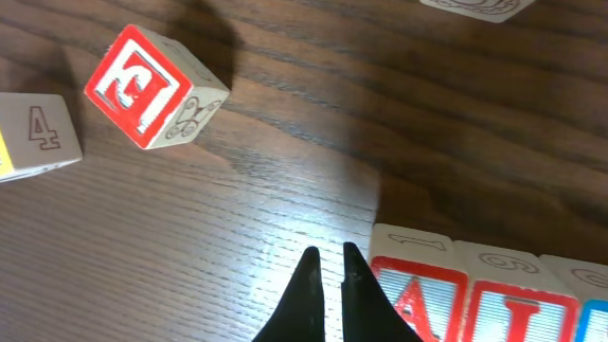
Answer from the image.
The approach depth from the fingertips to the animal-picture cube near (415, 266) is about 7 millimetres.
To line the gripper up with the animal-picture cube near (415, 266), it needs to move 28 millimetres right.
